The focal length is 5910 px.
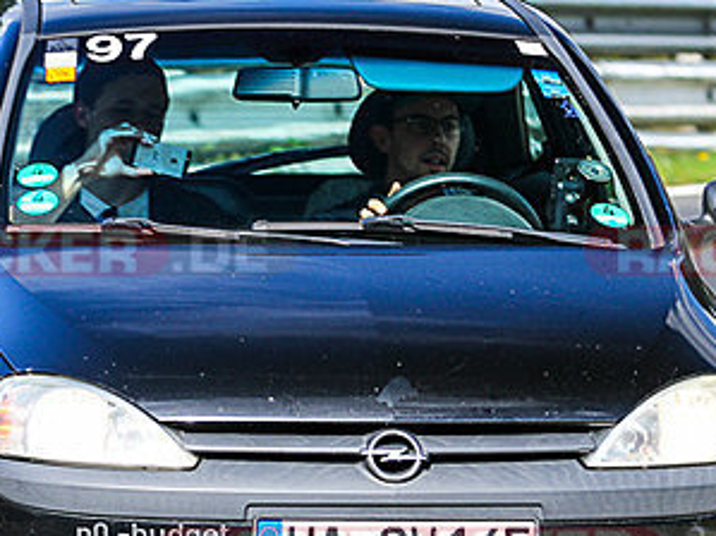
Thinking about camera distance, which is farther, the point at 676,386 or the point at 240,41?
the point at 240,41

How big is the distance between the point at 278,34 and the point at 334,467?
126 inches

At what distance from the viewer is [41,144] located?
43.9ft

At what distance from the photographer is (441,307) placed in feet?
38.3

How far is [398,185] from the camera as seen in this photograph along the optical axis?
1354 centimetres

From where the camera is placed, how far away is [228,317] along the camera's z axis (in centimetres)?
1149

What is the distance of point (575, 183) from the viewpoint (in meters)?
13.7

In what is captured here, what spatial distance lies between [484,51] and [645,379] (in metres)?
2.96

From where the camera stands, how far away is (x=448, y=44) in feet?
46.5

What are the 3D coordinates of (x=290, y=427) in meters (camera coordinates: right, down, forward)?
(-0.12, 0.29, 10.83)

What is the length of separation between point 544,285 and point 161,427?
143 cm

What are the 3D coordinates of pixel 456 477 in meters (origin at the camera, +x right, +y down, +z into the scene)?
(0.18, 0.38, 10.82)

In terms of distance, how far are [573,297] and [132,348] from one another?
3.82 feet

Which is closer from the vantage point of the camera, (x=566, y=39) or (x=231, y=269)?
(x=231, y=269)

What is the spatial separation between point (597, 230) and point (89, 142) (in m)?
1.16

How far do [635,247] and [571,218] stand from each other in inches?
22.0

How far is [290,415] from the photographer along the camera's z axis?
1083 centimetres

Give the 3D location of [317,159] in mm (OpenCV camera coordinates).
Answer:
(-99, -266, 14413)

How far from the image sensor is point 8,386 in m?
11.2

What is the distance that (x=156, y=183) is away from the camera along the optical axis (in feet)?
43.1
